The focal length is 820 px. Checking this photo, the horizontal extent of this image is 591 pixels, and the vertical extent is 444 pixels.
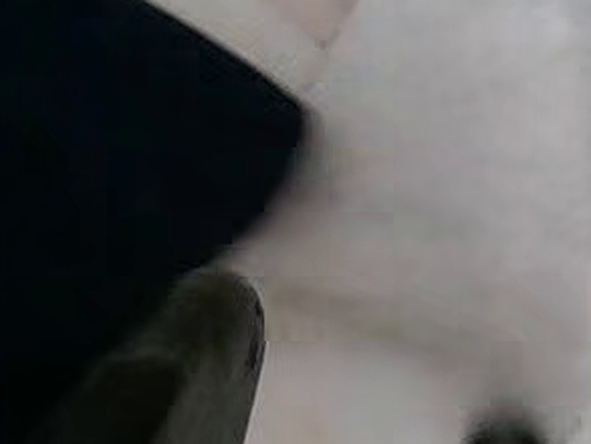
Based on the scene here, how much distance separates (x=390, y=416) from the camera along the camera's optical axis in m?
0.616

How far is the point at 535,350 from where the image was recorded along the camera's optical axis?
0.583 metres

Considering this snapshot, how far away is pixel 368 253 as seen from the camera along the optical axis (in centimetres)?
62.7

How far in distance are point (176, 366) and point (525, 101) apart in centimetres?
56.0

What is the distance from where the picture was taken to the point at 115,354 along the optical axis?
0.254 ft

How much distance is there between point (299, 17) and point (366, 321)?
0.248 m

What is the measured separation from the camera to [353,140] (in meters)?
0.635

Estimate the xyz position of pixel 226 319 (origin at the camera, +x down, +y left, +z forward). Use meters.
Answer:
(0.011, 0.007, 0.091)

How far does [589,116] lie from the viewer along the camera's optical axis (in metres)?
0.578

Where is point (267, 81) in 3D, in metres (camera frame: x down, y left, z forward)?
(-0.103, 0.019, 0.604)

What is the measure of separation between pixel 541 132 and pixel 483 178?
5.5 centimetres

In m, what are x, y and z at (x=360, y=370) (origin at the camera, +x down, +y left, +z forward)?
(0.114, -0.051, 0.625)

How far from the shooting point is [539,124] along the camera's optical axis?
0.590 metres

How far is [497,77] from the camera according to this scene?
0.601 metres

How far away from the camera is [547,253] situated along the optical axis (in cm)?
58.4
